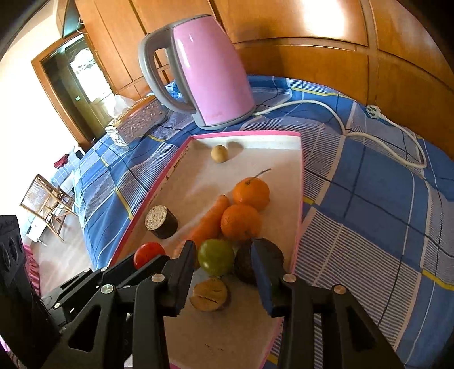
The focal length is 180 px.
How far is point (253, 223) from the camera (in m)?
0.151
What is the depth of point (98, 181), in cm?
38.0
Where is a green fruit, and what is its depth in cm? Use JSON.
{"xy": [216, 257], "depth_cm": 13.8}
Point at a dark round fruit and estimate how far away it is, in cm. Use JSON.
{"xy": [246, 265], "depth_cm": 13.5}
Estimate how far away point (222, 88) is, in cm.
26.8
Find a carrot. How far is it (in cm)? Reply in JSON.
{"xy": [210, 221], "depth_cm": 17.3}
